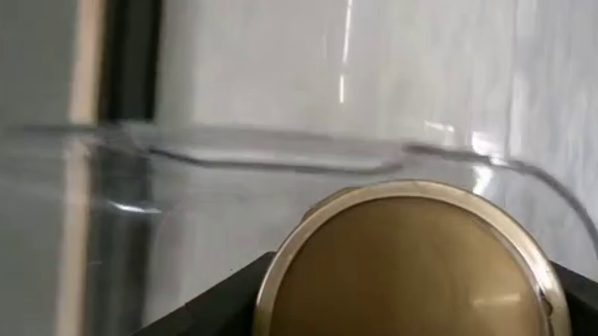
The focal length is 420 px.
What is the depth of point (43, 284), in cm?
19.8
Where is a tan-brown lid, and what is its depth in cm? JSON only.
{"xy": [411, 320], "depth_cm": 7.7}
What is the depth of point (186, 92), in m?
0.203
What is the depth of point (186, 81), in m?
0.203
